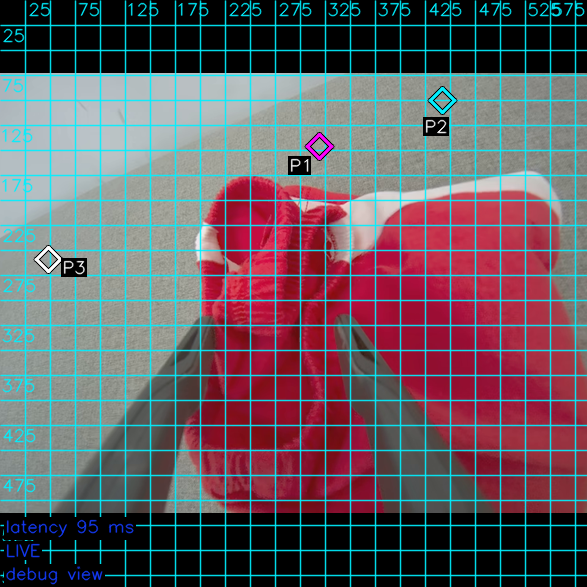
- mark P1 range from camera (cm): 18.8
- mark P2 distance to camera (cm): 16.5
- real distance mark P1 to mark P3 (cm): 28.3
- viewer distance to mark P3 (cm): 29.1
